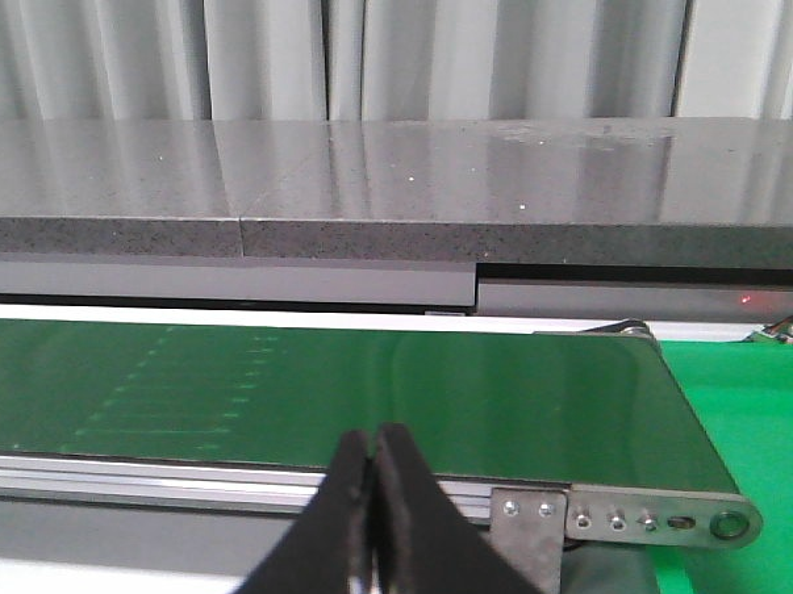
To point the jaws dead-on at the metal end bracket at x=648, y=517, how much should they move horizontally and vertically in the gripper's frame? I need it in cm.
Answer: The gripper should go 12.1 cm right and 11.9 cm down.
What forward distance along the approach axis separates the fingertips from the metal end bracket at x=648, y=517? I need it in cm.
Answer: Approx. 13.4 cm.
